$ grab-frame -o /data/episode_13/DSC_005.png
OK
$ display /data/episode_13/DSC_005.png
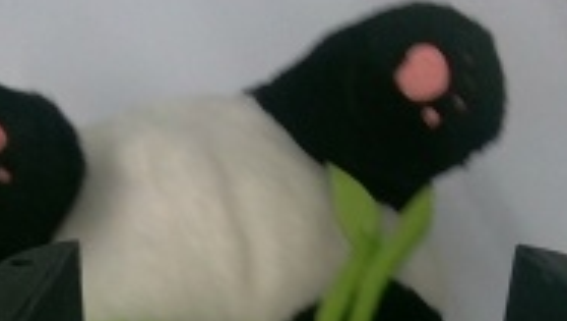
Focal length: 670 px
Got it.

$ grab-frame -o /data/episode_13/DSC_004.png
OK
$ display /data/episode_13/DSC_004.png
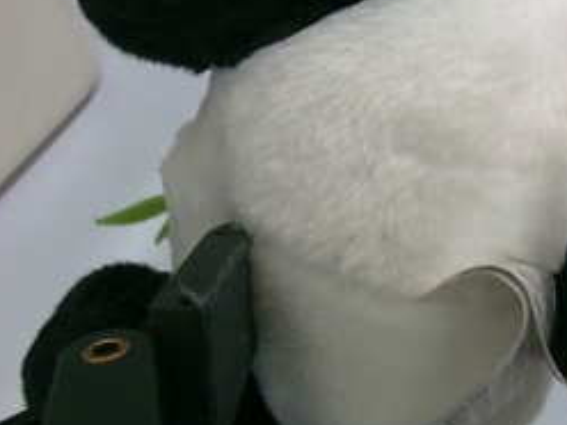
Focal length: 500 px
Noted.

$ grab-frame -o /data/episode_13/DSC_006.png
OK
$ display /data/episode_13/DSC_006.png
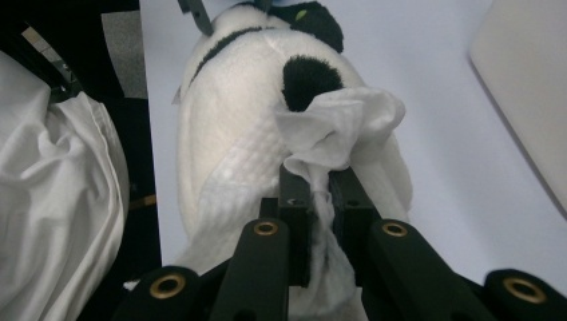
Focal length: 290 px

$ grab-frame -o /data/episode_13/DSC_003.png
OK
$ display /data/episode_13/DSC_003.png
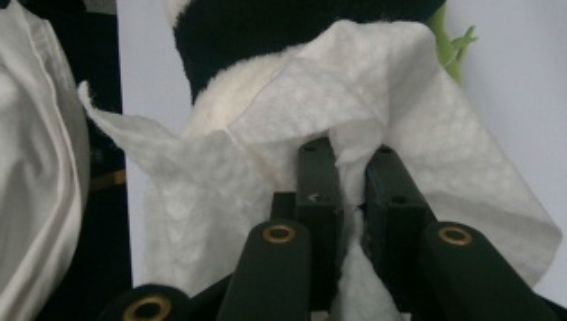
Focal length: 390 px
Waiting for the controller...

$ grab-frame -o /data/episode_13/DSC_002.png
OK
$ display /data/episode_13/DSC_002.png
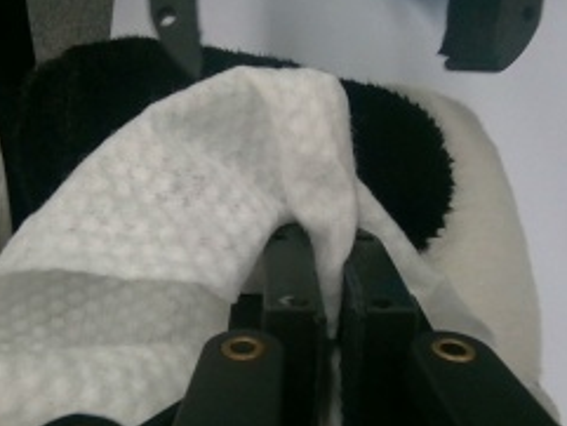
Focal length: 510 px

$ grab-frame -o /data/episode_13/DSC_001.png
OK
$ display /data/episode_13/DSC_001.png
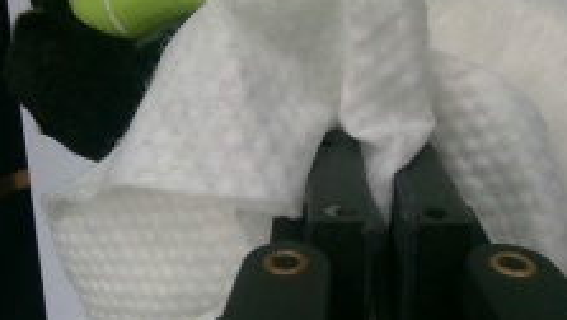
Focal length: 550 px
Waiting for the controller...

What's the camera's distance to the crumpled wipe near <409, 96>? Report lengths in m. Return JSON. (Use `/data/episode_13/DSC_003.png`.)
{"result_m": 0.098}

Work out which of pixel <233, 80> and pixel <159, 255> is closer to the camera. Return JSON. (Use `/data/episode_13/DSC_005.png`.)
{"result": "pixel <159, 255>"}

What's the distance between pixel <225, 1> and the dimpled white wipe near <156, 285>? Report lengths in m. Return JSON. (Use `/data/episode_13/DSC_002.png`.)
{"result_m": 0.253}

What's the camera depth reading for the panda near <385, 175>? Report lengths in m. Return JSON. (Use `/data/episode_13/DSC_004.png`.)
{"result_m": 0.089}

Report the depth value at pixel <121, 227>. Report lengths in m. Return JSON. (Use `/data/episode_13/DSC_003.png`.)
{"result_m": 0.331}

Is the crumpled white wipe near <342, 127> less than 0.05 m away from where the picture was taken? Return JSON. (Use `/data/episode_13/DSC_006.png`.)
{"result": false}

